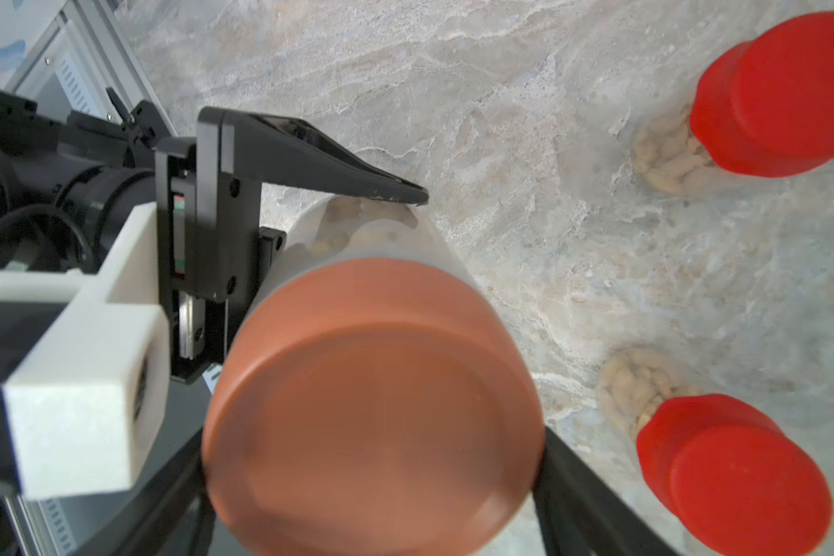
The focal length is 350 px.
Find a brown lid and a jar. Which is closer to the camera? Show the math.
Brown lid: at (374, 433), depth ≈ 7.9 cm
Jar: at (745, 489), depth ≈ 17.4 cm
Compare the depths: 7.9 < 17.4
Closer: brown lid
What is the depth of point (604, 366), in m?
0.294
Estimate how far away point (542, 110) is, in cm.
32.1
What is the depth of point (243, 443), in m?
0.075
